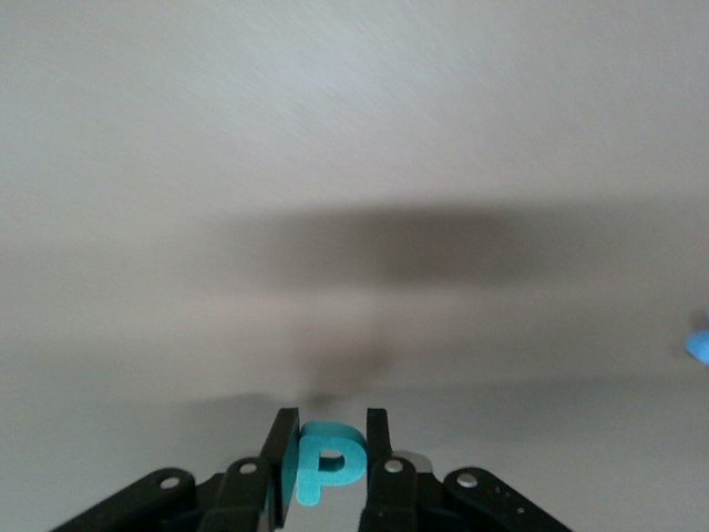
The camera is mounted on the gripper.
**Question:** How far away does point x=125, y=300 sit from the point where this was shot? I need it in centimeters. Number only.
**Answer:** 16.9

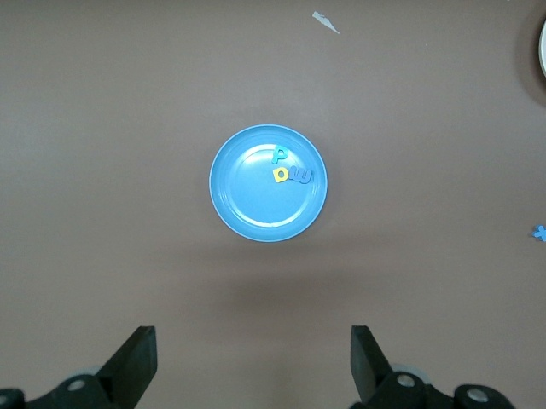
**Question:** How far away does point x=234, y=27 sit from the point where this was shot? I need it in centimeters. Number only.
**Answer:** 54.7

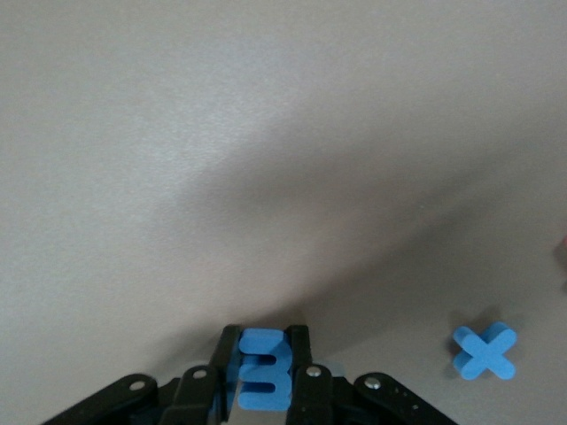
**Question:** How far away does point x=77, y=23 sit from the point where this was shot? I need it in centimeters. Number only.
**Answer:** 13.7

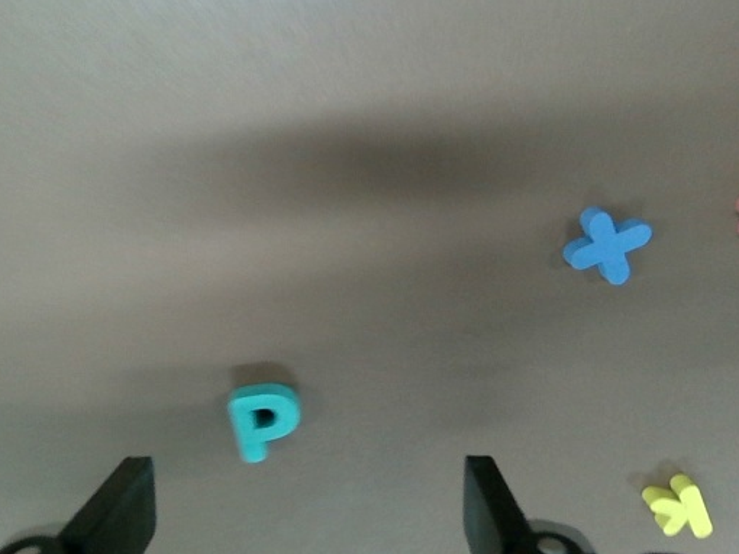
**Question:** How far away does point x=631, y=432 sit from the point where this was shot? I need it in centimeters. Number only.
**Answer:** 24.5

